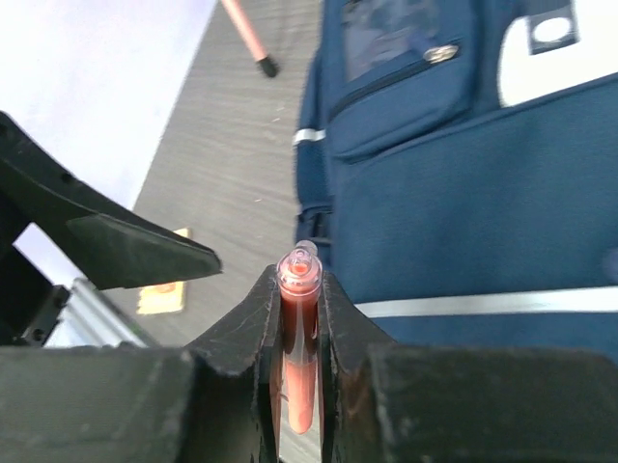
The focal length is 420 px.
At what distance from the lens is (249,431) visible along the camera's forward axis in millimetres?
61

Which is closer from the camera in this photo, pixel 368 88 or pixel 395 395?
pixel 395 395

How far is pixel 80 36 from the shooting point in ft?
1.982

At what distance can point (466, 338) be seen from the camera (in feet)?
0.666

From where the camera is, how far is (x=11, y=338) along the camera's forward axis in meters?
0.179

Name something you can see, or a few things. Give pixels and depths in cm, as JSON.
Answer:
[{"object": "pen", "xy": [298, 263], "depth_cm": 11.7}]

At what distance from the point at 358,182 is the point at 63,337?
637 mm

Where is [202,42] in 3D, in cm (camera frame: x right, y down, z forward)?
(-17.1, -30.2, 66.6)

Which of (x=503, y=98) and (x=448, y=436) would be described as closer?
(x=448, y=436)

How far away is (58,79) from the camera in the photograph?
60.0cm

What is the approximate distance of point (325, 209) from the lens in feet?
1.179

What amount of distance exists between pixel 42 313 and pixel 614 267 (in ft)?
0.842

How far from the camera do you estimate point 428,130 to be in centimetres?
25.8

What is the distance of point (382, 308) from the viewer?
0.803ft

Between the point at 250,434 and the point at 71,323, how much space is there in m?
0.737

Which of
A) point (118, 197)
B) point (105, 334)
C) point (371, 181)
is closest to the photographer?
point (371, 181)

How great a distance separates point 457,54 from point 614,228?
14.0 cm

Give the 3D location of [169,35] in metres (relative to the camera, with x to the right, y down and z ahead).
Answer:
(-0.231, -0.325, 0.689)
